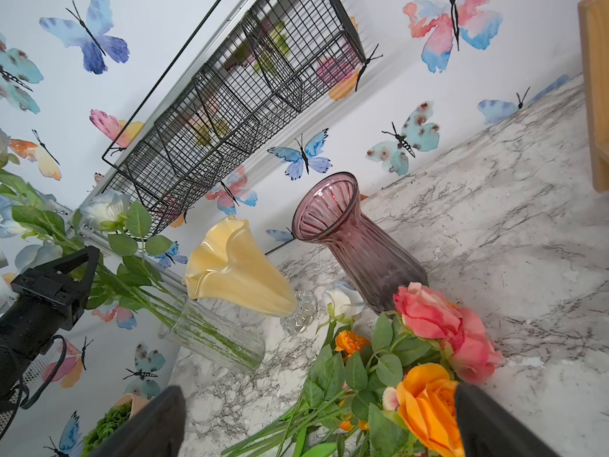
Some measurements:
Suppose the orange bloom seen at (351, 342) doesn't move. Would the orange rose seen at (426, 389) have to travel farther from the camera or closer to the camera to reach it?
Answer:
Farther
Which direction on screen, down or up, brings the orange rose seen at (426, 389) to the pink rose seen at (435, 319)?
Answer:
Up
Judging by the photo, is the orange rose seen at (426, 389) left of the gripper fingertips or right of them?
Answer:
Right
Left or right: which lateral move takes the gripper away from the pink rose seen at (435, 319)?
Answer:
Left
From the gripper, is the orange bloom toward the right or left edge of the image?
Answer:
Right
